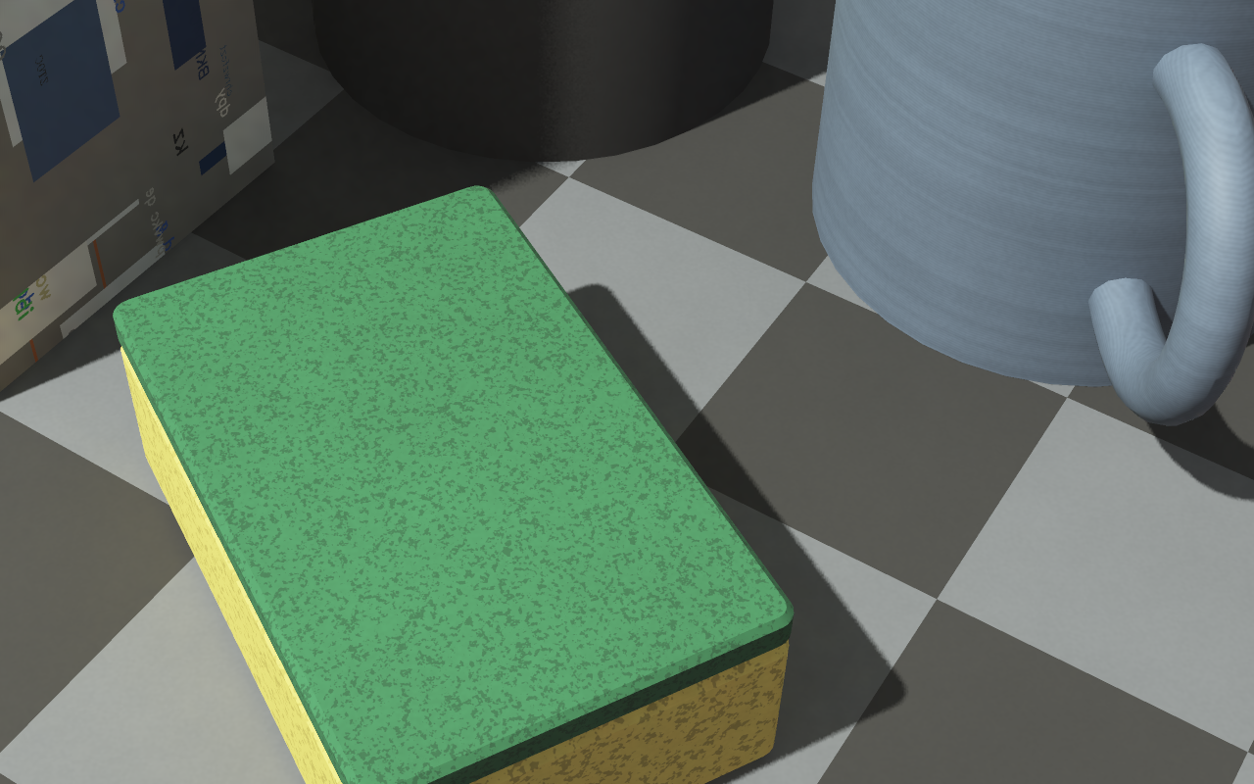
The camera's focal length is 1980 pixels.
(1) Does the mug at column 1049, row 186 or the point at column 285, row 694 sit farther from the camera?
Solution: the mug at column 1049, row 186
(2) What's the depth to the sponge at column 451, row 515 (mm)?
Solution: 256 mm
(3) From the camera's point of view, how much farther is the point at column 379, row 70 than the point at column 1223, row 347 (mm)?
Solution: 90 mm
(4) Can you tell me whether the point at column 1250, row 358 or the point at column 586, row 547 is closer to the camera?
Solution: the point at column 586, row 547
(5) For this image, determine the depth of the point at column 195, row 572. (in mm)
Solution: 290 mm
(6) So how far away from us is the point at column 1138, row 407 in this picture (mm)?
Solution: 282 mm
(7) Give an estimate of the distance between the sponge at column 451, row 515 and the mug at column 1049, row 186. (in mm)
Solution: 103 mm
